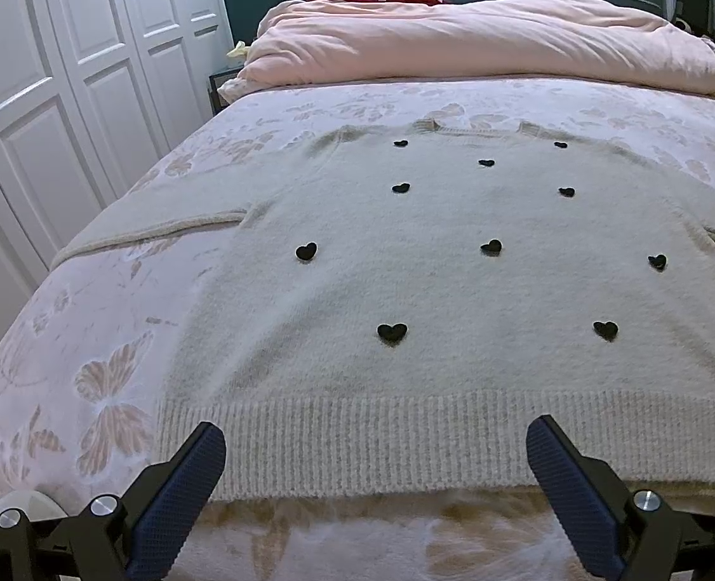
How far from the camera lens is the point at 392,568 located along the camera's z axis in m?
0.160

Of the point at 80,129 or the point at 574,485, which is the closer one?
the point at 574,485

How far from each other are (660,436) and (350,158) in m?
0.454

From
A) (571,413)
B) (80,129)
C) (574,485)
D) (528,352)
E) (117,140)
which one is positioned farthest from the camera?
(117,140)

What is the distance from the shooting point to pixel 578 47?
0.808m

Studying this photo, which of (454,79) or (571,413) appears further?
(454,79)

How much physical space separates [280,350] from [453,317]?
124 mm

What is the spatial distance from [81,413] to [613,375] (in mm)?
389

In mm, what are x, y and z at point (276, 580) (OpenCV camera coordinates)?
(-44, 151, 161)

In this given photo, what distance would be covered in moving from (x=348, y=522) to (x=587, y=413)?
0.150 metres

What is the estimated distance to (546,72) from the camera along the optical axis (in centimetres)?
83.7

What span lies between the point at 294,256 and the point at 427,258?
119 millimetres

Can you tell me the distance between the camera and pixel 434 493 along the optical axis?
18.4 centimetres

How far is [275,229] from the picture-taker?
0.389 metres

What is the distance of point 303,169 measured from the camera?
493mm

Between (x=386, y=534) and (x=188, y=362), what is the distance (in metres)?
0.187

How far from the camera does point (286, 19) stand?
1118 mm

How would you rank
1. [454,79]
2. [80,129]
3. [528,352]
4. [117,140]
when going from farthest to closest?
[117,140]
[80,129]
[454,79]
[528,352]

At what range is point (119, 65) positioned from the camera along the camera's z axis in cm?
107.4

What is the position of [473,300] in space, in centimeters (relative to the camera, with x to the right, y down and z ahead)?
(8.4, 0.6, 27.6)

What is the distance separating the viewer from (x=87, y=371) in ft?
0.914

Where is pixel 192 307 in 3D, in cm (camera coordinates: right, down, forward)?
(-14.4, 1.3, 32.0)

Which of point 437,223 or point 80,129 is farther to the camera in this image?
point 80,129
